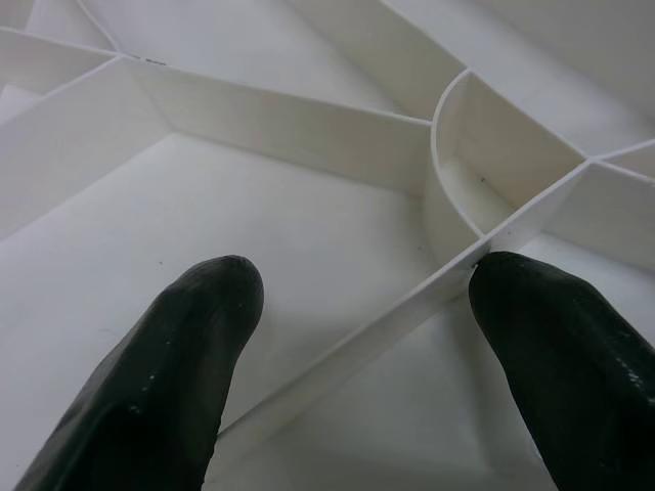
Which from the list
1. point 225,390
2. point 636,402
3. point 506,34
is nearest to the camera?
point 636,402

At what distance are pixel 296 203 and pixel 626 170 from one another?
87mm

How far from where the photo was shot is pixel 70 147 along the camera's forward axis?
0.136m

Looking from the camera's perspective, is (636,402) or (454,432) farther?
(454,432)

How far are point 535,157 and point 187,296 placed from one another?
87 mm

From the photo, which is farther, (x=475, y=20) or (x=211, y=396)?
(x=475, y=20)

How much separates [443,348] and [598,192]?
0.051 m

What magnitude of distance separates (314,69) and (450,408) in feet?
0.440

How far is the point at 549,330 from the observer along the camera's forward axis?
7.0cm

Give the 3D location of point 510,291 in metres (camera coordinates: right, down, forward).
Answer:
(0.035, 0.009, 0.082)

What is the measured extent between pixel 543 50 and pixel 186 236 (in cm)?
14.7

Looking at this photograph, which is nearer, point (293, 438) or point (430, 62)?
point (293, 438)

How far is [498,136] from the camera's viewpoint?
0.110 meters

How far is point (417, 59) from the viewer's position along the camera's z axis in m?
0.135

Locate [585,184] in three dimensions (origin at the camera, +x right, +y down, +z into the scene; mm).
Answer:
(58, -13, 95)

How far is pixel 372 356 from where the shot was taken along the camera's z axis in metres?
0.099

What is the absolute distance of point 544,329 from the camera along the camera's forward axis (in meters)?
0.071

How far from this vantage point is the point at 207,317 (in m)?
0.070

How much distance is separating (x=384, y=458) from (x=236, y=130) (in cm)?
10.8

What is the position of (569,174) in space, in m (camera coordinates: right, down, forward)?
(0.053, -0.015, 0.094)

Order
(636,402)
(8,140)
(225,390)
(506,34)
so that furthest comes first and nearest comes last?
(506,34), (8,140), (225,390), (636,402)

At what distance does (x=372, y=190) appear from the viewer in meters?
0.131

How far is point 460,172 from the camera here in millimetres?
124
